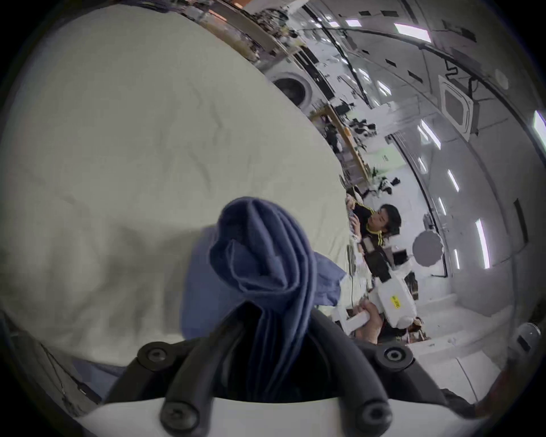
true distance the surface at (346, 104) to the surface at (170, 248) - 246 cm
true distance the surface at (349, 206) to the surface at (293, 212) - 74 cm
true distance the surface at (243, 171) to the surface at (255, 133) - 16 cm
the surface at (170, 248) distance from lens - 19 cm
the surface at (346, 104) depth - 169 cm
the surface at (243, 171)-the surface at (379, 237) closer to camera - the surface at (243, 171)
